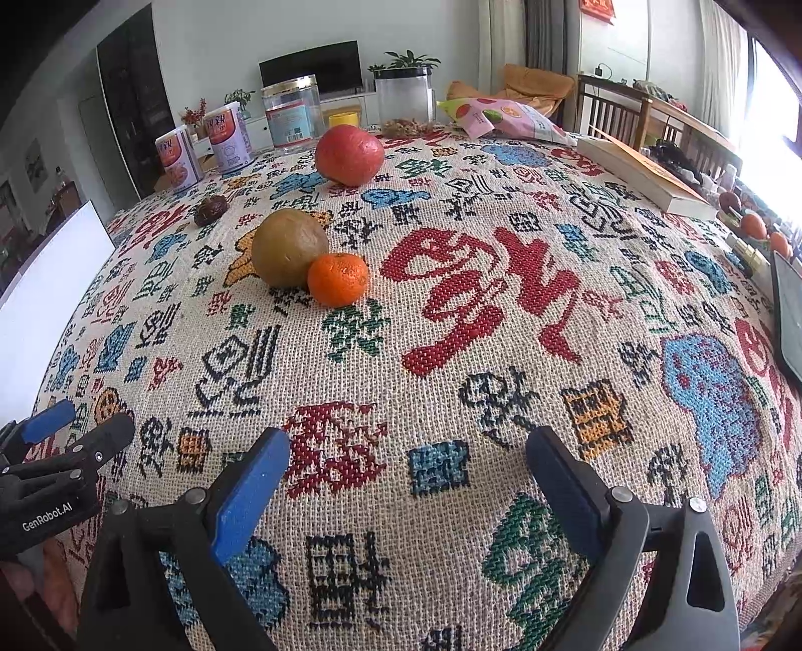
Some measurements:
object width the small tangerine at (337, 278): 3.3 cm
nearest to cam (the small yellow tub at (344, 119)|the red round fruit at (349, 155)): the red round fruit
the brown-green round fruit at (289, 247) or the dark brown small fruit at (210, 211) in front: the brown-green round fruit
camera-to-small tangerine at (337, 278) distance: 15.1 cm
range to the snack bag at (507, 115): 34.0 cm
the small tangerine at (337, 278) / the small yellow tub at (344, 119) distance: 38.2 cm
